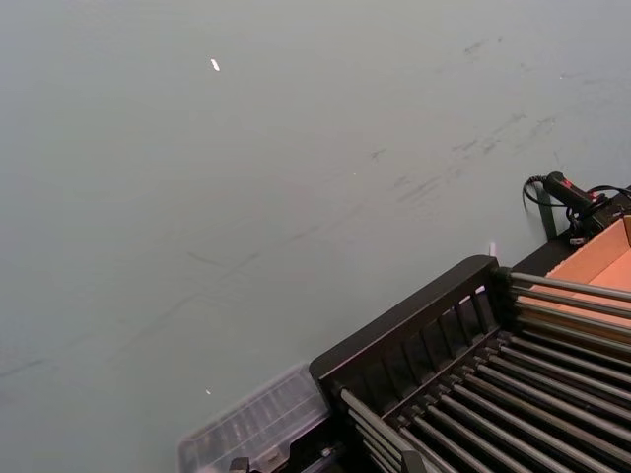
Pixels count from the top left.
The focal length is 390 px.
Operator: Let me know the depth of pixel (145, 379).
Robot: 406 millimeters
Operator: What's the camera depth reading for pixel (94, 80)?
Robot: 320 millimeters
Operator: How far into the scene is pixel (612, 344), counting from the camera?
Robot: 317 millimeters
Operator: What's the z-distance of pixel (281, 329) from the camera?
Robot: 443 millimeters
